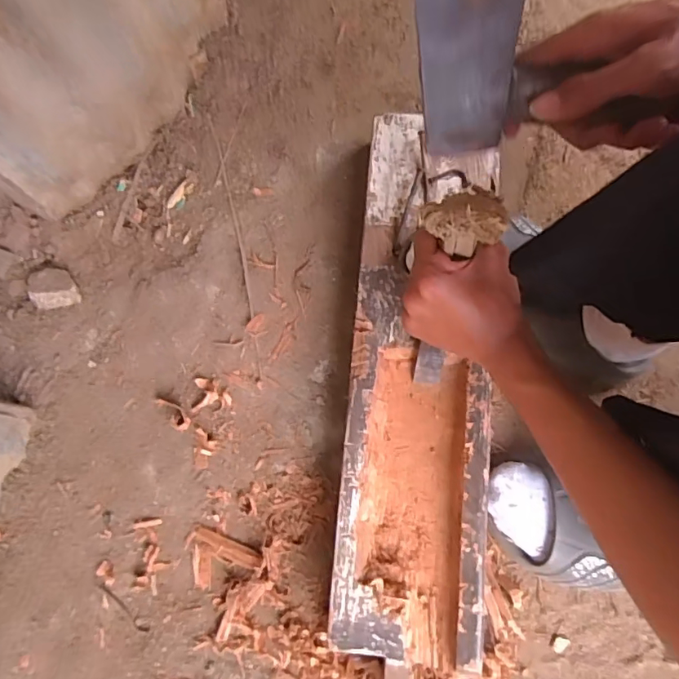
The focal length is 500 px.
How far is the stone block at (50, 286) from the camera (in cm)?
59.1
